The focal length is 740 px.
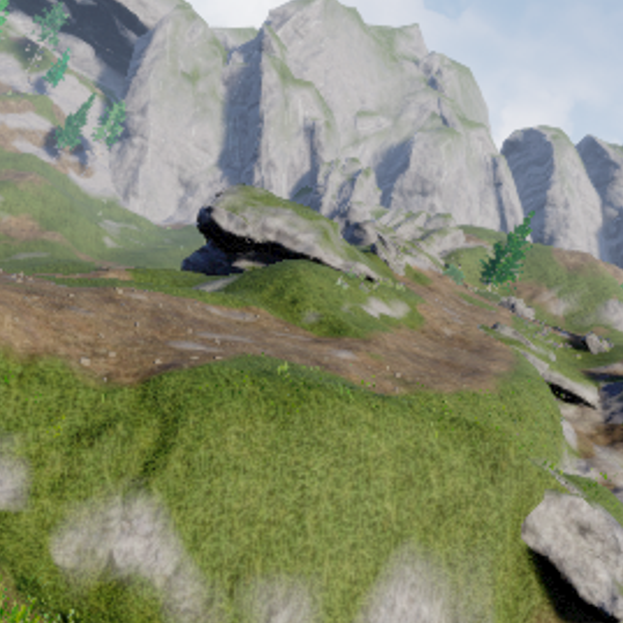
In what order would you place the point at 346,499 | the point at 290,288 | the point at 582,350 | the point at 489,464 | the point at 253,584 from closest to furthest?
the point at 253,584 < the point at 346,499 < the point at 489,464 < the point at 290,288 < the point at 582,350

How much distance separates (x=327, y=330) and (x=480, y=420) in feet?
31.2

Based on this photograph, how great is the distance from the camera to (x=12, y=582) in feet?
53.1

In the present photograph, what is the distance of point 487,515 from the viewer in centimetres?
2202

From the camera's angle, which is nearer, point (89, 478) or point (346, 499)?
point (89, 478)

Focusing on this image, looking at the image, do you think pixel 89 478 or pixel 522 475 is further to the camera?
pixel 522 475

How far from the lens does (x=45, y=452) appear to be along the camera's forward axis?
19.3 metres

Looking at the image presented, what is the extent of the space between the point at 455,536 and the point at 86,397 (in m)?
10.7

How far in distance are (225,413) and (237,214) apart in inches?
1196

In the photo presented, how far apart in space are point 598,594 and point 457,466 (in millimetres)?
4623

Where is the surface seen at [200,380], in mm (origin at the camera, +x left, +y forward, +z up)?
(3193, 21887, -1773)

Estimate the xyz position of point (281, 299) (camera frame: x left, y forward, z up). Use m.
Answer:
(1.54, 37.64, 0.88)

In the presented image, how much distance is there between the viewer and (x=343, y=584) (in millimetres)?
19854

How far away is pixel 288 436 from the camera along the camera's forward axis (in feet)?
69.2

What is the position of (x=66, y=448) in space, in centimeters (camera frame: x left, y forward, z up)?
(617, 1948, -321)

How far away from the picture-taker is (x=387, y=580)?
20.4 m

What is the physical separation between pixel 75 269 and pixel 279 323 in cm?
3453

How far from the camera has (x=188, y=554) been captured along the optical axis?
18788 mm

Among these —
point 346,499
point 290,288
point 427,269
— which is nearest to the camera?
point 346,499

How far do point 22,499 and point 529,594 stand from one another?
535 inches

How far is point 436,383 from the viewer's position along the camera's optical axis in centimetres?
3043

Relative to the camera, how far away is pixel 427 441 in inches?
882

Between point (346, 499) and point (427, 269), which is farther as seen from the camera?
point (427, 269)
